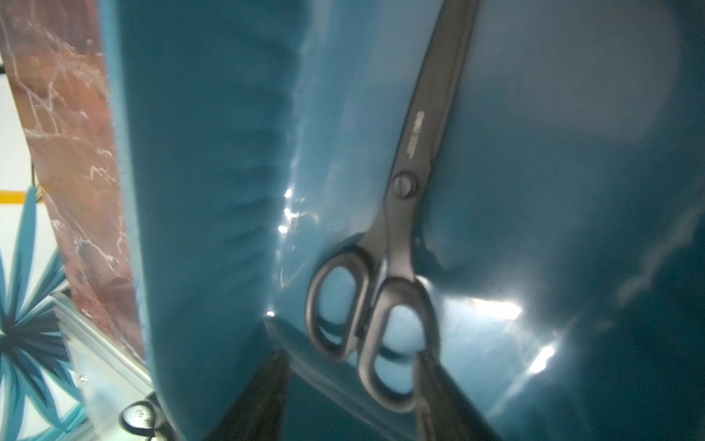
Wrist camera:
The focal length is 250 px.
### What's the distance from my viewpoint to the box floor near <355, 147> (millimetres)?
Roughly 110 millimetres

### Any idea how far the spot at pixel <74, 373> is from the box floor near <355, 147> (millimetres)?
Roughly 597 millimetres

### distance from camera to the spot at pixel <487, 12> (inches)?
Roughly 3.1 inches

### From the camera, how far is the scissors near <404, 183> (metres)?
Roughly 0.099 metres

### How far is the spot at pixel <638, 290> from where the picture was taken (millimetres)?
Roughly 84 millimetres

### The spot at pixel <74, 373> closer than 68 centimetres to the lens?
Yes

